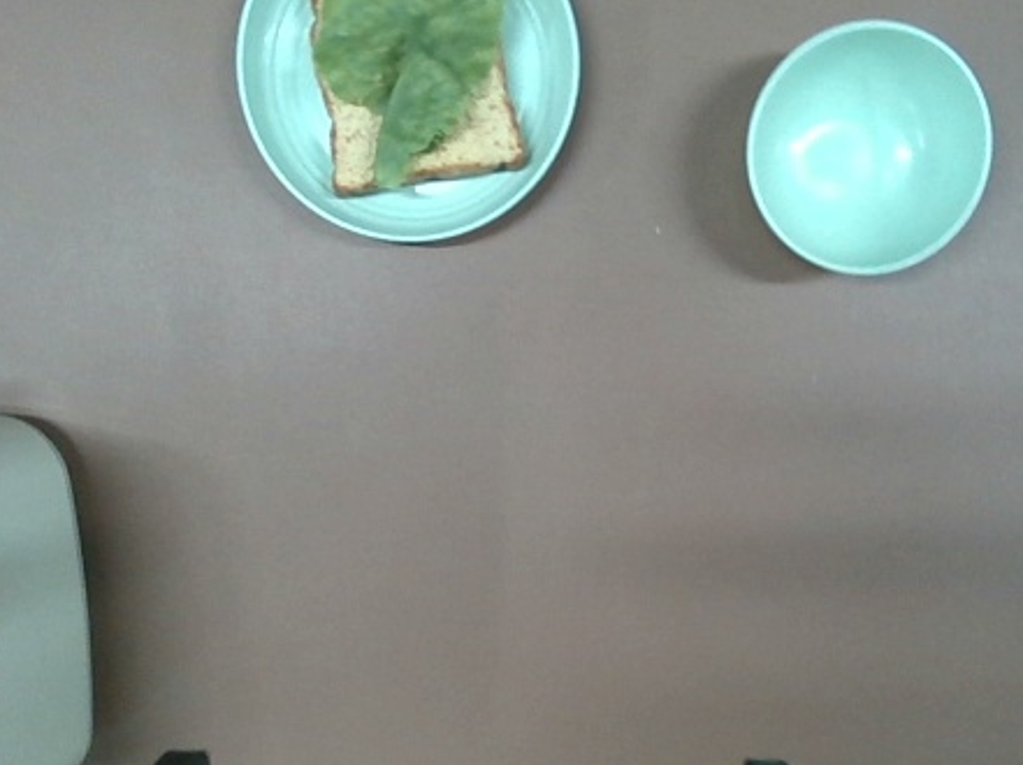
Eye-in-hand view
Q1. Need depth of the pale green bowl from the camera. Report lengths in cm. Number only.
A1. 53.3

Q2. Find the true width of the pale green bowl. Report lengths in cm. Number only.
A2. 13.3

